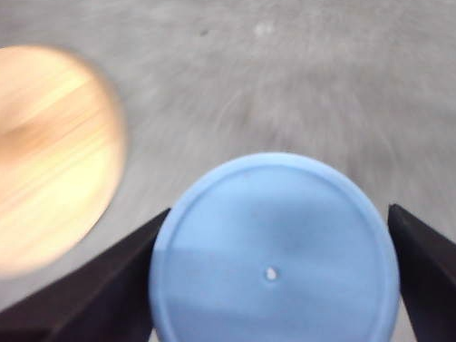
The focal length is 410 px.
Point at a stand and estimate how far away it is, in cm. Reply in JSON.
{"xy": [42, 161], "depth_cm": 25.7}
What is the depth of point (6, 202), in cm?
25.4
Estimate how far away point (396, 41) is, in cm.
26.1
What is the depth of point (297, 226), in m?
0.09
